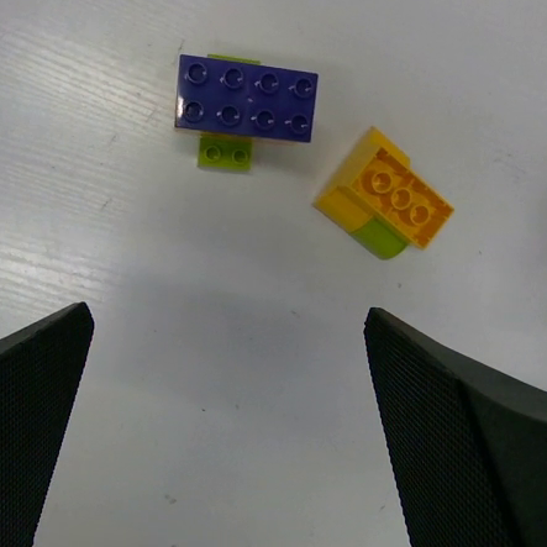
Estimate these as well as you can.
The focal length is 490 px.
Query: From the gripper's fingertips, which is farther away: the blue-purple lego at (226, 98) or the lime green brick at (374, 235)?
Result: the lime green brick
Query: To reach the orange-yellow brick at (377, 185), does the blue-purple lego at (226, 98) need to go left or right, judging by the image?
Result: right
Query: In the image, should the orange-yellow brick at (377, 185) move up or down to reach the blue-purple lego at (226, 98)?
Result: up
